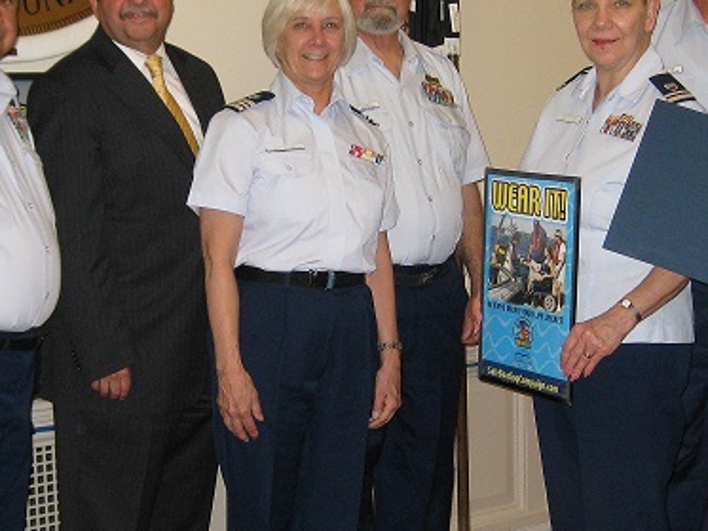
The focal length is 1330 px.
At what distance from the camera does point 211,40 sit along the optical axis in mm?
3909

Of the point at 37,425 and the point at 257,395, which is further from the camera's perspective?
the point at 37,425

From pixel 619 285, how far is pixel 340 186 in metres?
0.64

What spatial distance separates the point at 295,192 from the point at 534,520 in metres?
2.22

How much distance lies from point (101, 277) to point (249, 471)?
21.2 inches

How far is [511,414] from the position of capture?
182 inches

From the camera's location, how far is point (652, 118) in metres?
2.62

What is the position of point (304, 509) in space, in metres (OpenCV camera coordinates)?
(-0.11, 0.56, 3.01)

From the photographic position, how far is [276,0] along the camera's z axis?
292cm

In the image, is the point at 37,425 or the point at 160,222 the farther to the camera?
the point at 37,425

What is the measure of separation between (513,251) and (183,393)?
852 millimetres

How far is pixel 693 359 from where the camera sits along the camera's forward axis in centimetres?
350

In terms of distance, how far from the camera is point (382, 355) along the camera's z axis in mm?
3108

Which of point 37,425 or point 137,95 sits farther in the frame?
point 37,425

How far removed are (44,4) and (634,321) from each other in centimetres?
184

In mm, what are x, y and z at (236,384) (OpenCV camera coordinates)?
(-253, 256, 2852)

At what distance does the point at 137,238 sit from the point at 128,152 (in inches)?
7.6

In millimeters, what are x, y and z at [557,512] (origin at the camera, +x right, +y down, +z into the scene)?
(453, 553, 2931)

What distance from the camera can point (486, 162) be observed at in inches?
136

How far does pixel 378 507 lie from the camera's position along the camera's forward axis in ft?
11.3

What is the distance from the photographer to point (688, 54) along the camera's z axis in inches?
147
